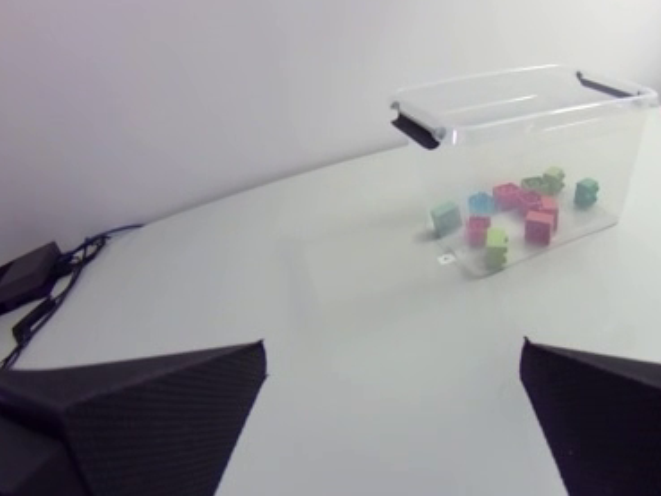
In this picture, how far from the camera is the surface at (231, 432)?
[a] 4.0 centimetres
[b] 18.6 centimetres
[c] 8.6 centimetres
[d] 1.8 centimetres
c
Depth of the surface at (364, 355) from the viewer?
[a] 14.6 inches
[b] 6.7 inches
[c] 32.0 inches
a
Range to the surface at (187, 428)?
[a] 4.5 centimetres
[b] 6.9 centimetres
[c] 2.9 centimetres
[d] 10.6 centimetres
b
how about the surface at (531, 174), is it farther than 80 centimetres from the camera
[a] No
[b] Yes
a
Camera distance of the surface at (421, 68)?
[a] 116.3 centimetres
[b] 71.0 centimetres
b
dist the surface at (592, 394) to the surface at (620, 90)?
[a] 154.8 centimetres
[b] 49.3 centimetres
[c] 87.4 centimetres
b
